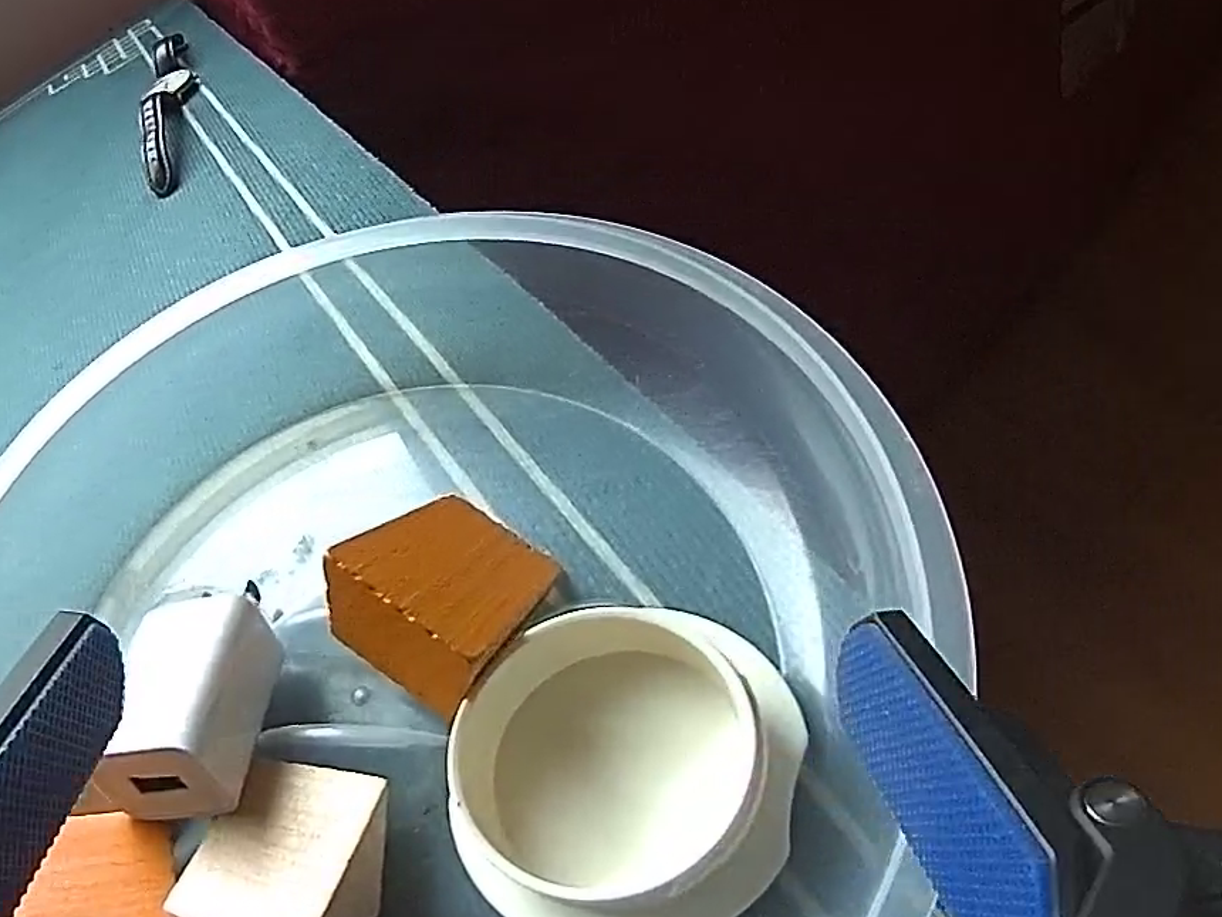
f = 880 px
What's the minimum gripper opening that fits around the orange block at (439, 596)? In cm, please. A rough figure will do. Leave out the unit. 3
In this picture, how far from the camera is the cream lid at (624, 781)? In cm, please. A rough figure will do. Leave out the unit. 13
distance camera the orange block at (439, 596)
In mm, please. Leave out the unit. 146
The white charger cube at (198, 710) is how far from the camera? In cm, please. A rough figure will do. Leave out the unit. 14
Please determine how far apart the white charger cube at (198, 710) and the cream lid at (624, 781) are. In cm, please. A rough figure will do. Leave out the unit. 7
